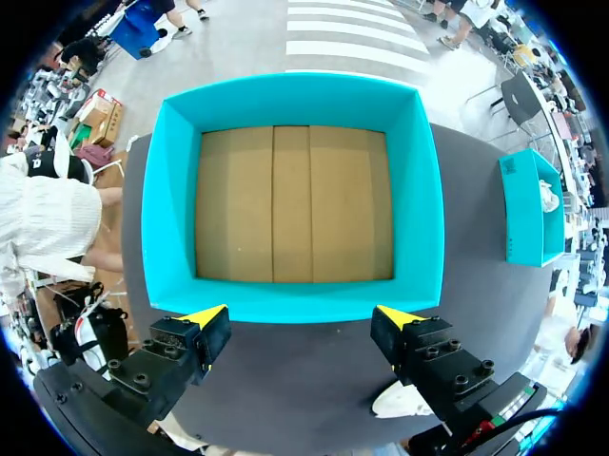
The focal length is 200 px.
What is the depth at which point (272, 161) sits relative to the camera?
0.33 meters

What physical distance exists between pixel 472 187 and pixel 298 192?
410 millimetres

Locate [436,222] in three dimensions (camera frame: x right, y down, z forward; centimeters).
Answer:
(16.3, -1.2, 20.7)

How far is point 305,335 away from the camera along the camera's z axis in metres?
0.34

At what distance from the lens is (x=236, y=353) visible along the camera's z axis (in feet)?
1.11

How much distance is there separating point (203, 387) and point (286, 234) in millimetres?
433

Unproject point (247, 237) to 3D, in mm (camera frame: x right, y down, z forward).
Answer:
(-92, 9, 331)

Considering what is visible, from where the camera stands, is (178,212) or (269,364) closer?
(178,212)

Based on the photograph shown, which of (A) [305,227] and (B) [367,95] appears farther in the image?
(A) [305,227]

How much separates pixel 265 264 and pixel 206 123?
0.903 ft

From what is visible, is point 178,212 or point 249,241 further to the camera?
point 249,241

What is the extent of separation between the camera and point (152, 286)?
0.20m

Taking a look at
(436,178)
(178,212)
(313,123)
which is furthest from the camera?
(313,123)

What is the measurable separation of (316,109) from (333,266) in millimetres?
261

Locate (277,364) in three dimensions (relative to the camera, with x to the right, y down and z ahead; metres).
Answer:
(-0.050, 0.263, 0.339)

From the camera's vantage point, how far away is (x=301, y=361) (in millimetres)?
339

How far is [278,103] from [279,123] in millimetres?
62

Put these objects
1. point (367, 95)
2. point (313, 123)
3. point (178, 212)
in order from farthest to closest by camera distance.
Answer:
1. point (313, 123)
2. point (178, 212)
3. point (367, 95)

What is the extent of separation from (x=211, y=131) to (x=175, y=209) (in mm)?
172

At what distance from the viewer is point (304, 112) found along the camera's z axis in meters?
0.29

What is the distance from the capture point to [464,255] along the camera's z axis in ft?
1.12

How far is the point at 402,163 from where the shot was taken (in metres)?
0.28

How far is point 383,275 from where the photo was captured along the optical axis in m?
0.33
